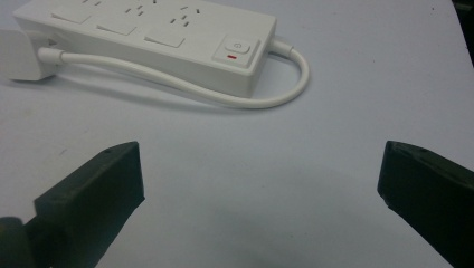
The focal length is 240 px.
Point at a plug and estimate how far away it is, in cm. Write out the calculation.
Pixel: (21, 66)
Opposite edges: (29, 31), (29, 79)
Size in the image = 79 - 31 = 48 px
Real size ~ 3.5 cm
Distance from the camera = focal length * real size / size in the image = 240 * 3.5 / 48 = 17.5 cm
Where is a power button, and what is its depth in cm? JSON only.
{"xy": [237, 46], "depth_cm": 18.6}
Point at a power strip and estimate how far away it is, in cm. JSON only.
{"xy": [202, 41], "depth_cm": 19.1}
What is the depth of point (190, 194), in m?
0.144
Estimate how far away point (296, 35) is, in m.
0.244
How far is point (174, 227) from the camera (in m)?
0.133
